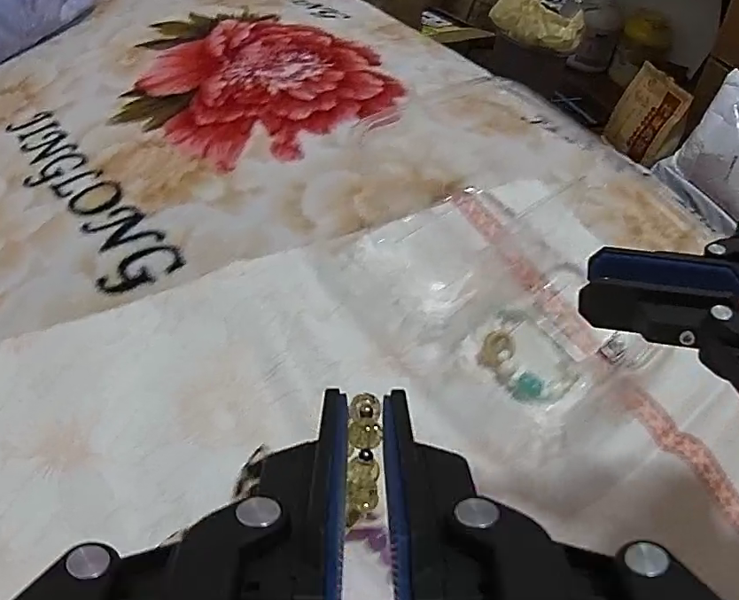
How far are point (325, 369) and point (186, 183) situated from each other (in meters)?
0.180

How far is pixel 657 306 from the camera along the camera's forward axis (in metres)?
0.158

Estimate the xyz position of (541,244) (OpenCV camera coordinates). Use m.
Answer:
(0.122, -0.039, 0.372)

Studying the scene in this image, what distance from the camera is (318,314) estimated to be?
314mm

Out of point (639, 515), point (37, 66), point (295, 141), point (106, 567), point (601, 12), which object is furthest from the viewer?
point (601, 12)

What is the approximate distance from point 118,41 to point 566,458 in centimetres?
61.7

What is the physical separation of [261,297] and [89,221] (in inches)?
5.57

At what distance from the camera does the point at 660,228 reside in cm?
41.6

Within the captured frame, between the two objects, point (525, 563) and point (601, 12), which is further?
point (601, 12)

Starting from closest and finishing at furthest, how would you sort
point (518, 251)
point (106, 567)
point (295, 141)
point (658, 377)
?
point (106, 567)
point (658, 377)
point (518, 251)
point (295, 141)

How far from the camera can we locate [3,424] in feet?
0.771

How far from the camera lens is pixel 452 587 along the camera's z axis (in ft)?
0.227

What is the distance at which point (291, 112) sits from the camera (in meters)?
0.450

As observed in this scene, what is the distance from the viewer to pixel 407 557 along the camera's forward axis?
0.075 meters

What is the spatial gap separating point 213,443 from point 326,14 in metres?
0.614

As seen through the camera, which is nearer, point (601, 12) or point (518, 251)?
point (518, 251)

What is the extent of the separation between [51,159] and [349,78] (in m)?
0.292

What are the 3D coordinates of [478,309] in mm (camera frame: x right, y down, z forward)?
(67, 6, 332)

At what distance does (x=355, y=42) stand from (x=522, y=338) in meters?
0.449

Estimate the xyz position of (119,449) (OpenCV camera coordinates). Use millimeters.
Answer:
(-125, 76, 246)

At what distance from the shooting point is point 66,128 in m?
0.414

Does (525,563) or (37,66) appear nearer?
(525,563)

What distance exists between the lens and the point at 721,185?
1054mm
